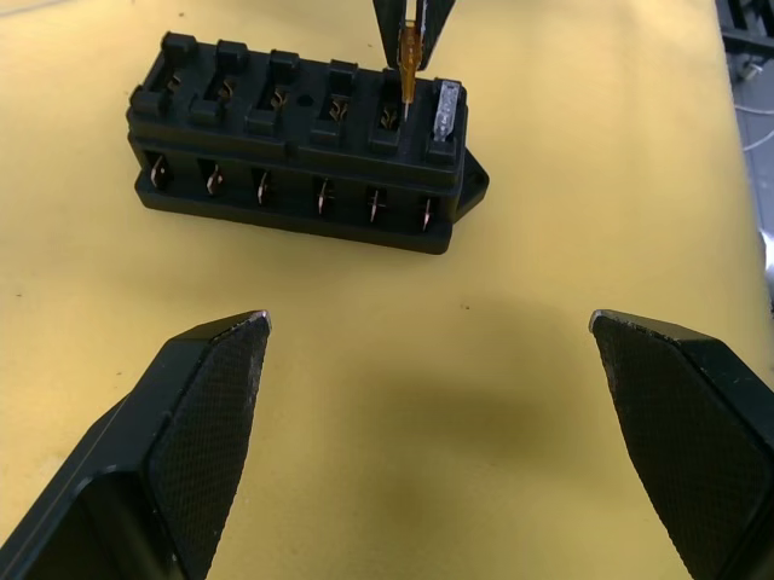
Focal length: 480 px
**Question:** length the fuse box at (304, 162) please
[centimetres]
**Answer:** Around 10.0 cm, longest side.

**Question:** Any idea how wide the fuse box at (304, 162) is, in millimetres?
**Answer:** I'd say 48 mm.

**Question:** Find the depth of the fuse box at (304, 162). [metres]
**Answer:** 0.124 m, roughly.

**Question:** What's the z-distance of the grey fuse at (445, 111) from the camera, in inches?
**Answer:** It's 4.9 in away.

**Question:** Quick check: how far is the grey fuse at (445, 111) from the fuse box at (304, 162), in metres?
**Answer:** 0.040 m or so.

